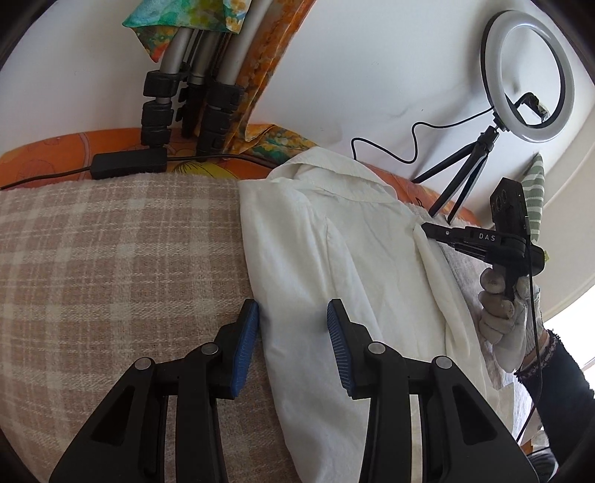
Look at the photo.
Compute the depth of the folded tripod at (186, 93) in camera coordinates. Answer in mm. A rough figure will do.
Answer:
154 mm
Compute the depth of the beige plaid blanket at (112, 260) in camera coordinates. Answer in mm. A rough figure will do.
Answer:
103 mm
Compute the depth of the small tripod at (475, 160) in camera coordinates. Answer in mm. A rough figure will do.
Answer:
265 mm
